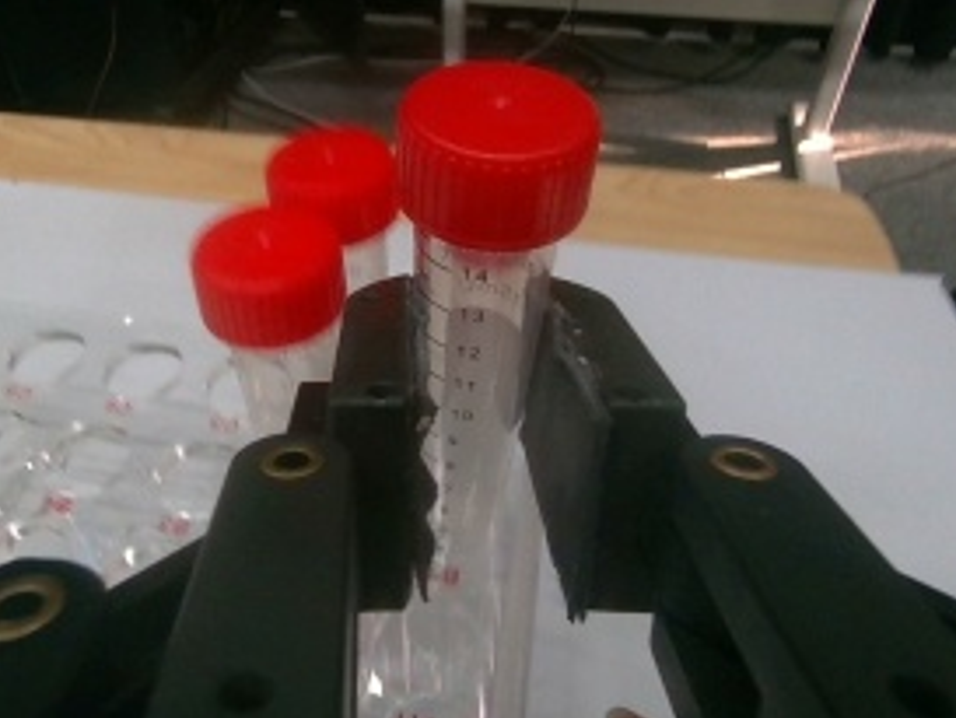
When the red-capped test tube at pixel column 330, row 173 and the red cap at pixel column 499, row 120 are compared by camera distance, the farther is the red-capped test tube.
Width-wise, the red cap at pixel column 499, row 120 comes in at 16 mm.
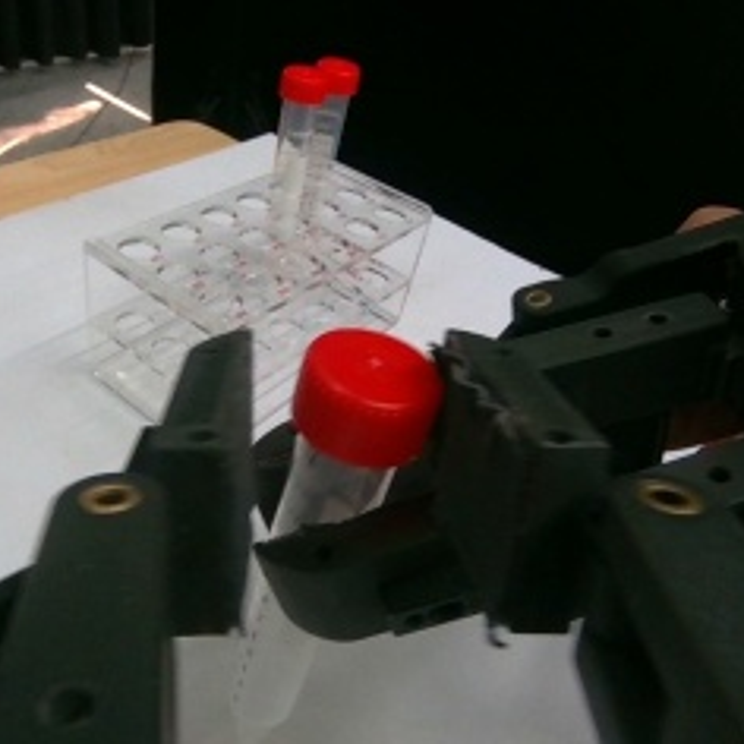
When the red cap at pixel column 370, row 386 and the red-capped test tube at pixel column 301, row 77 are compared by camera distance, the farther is the red-capped test tube.
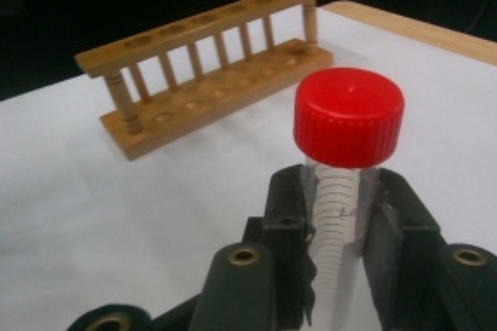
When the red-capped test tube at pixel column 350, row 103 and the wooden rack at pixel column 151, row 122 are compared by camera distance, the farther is the wooden rack.
